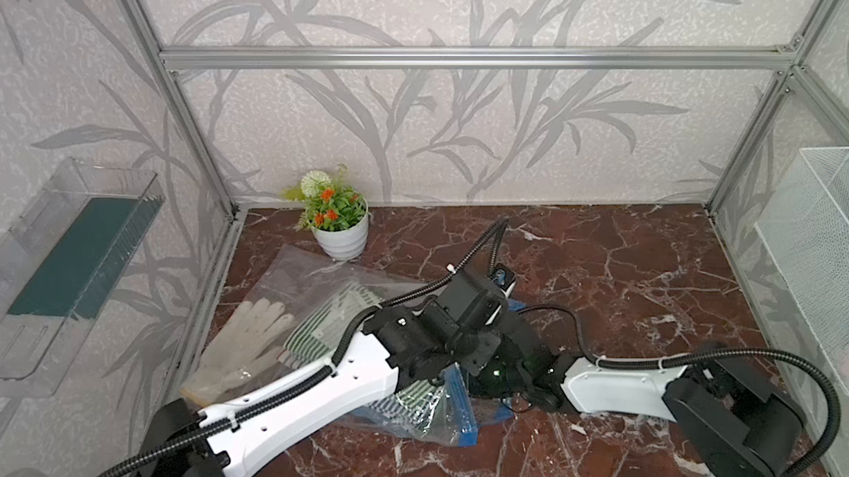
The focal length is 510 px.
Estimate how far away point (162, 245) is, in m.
1.011
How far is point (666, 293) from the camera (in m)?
1.071
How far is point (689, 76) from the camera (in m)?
1.022
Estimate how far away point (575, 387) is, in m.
0.650
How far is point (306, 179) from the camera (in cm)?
106.5
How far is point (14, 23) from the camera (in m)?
0.669
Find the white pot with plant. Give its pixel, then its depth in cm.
(336, 213), 100.6 cm
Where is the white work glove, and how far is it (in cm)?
(254, 325), 101.6 cm
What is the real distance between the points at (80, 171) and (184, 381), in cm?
41.5
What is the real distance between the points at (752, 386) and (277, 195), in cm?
106.0
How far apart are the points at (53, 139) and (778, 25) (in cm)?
121.3
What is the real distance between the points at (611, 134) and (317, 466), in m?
0.890
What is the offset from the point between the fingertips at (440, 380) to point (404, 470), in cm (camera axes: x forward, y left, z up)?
-4.3, 6.0, -13.9
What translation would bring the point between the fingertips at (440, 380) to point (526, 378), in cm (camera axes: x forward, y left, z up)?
-16.7, -12.5, 4.4
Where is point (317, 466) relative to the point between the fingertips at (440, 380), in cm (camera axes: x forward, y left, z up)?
-3.9, 20.5, -13.5
